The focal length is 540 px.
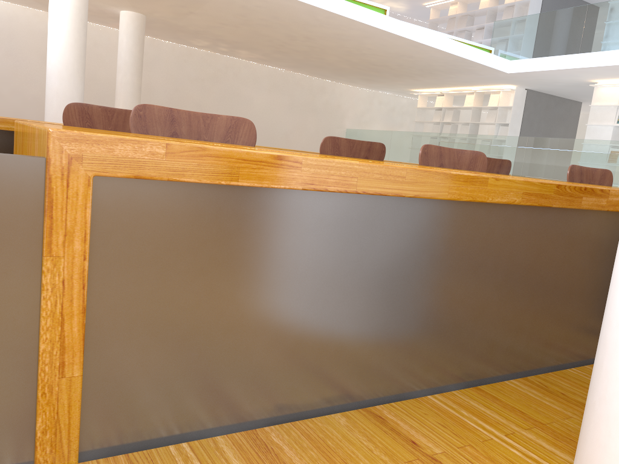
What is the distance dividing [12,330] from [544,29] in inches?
393

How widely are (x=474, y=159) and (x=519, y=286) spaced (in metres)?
1.30

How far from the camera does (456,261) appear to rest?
97cm

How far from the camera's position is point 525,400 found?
1014mm

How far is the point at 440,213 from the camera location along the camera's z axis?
93cm

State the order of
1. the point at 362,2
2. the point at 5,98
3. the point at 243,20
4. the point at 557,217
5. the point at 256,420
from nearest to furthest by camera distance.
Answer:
the point at 256,420 < the point at 557,217 < the point at 362,2 < the point at 243,20 < the point at 5,98

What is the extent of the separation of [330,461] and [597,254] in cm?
82

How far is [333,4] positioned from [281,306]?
774cm

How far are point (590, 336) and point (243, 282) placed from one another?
0.92 m

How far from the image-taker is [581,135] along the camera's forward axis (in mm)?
13862

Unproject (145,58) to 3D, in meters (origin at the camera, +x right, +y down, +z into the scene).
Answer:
(-3.35, -3.54, 10.96)

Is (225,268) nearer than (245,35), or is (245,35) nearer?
(225,268)

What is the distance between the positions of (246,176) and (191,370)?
279mm

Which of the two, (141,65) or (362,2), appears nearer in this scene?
(362,2)

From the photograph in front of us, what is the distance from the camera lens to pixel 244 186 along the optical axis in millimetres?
731

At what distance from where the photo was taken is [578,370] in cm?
121

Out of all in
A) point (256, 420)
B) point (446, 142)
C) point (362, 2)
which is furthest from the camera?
point (362, 2)

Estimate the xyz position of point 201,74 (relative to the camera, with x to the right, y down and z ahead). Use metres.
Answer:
(-2.33, -3.41, 11.60)

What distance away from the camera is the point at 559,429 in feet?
2.99

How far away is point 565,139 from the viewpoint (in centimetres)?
858

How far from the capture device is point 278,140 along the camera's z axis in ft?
42.2

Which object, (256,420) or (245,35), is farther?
(245,35)

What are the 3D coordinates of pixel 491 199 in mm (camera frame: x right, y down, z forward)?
(332, -59, 977)
